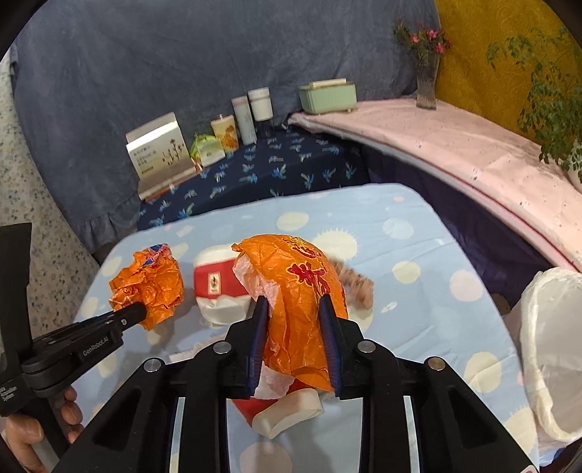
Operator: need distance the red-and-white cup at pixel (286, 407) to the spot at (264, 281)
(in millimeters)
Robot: 95mm or so.
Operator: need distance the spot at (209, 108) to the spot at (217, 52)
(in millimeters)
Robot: 225mm or so.
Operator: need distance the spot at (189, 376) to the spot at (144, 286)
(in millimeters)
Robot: 172mm or so.
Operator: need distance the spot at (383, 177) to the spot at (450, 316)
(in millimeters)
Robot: 610mm or so.
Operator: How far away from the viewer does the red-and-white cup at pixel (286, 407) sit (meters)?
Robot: Looks like 0.131m.
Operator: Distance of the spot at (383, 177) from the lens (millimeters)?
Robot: Looks like 716mm.
